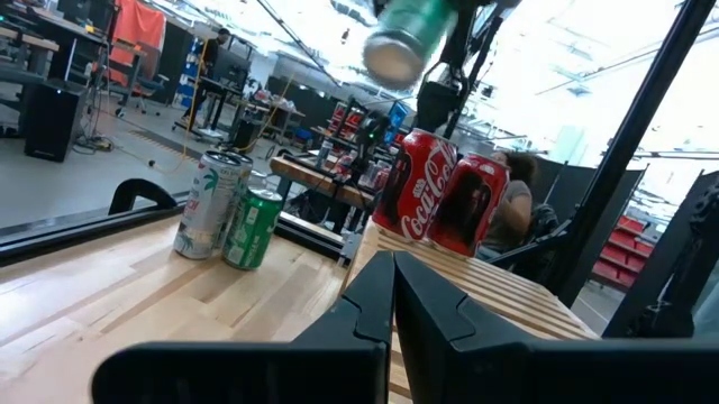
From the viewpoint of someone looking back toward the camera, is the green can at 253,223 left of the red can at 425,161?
No

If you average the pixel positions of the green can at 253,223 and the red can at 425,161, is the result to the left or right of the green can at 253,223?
Right

